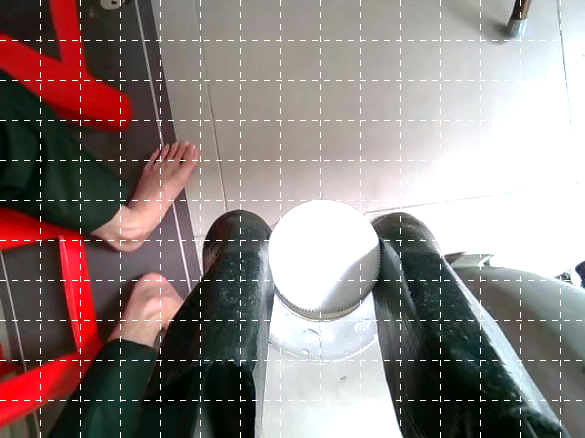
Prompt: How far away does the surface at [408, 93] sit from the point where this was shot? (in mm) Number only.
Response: 638

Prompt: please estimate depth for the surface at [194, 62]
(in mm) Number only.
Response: 704

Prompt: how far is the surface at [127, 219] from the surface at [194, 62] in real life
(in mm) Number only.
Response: 322

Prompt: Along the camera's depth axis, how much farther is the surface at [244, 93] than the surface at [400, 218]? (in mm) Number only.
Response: 591

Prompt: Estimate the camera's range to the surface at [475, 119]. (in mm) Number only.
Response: 628

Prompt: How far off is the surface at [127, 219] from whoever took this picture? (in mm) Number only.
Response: 640

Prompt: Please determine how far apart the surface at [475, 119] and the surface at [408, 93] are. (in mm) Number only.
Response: 122

